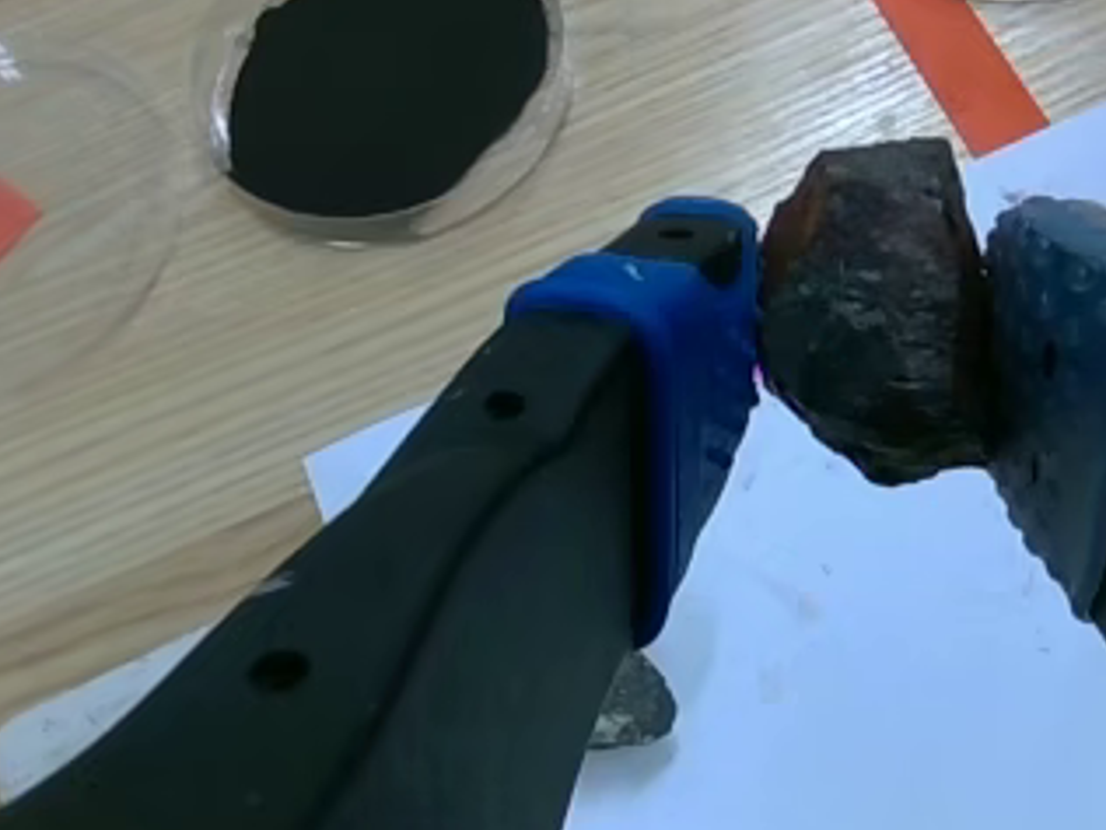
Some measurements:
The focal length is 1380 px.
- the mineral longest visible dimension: 3.6 centimeters
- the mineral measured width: 2.4 centimeters
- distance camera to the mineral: 14.1 centimeters
